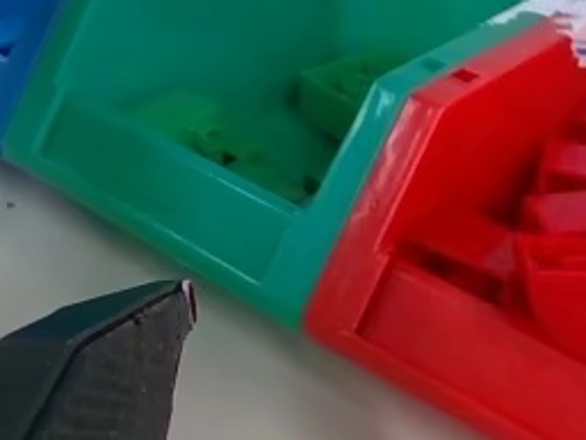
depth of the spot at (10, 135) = 0.29 m
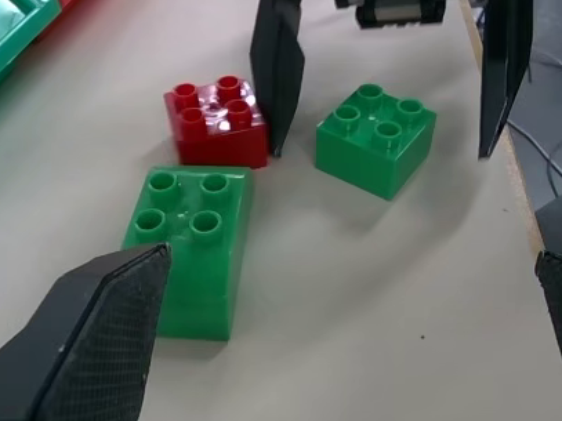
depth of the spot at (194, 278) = 0.15 m
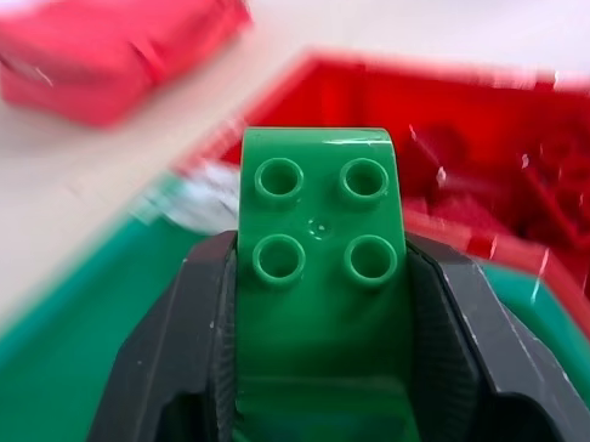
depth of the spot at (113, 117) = 0.42 m
